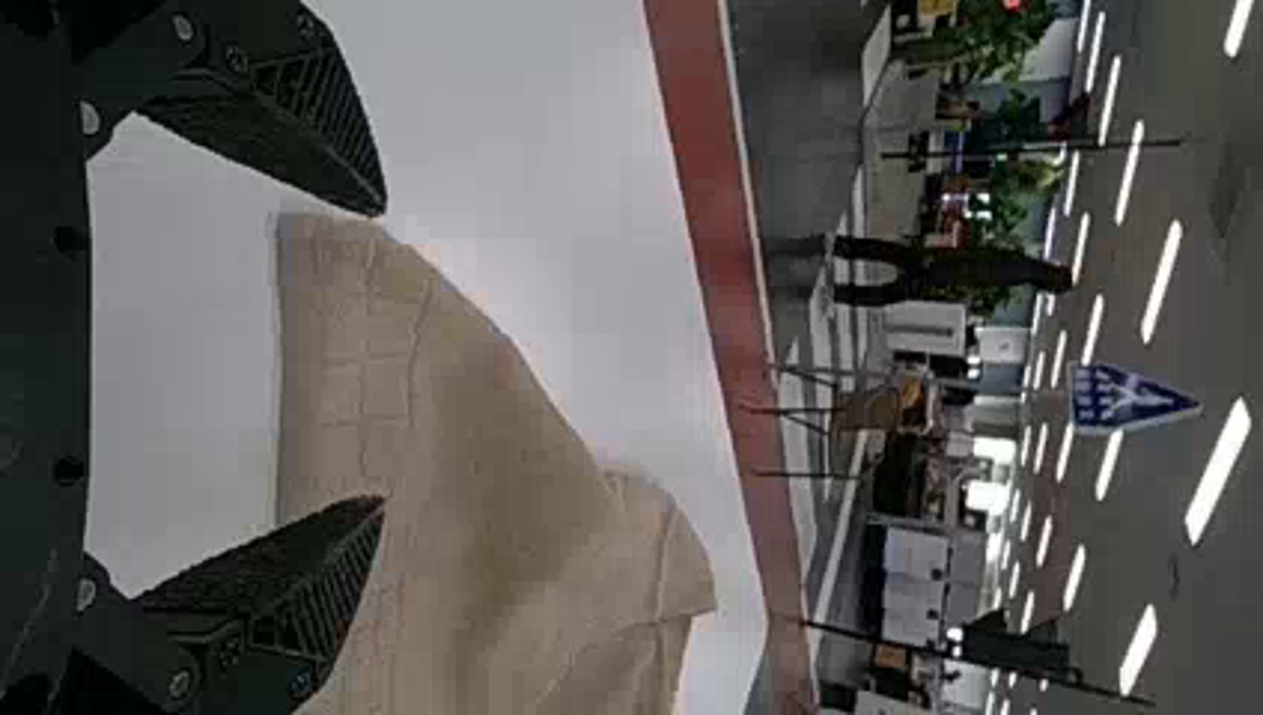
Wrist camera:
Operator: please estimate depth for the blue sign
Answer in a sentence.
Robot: In camera coordinates, the blue sign has a depth of 9.9 ft.
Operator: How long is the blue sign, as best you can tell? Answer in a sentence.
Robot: Judging from the image, the blue sign is about 1.8 ft long.
